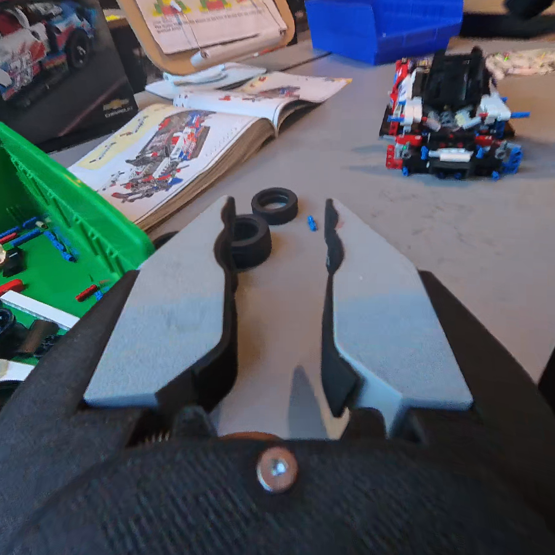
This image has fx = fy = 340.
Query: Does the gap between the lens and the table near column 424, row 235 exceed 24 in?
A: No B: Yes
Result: A
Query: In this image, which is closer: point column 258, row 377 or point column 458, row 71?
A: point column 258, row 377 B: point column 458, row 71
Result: A
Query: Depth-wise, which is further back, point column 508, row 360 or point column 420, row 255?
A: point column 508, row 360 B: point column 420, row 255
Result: B
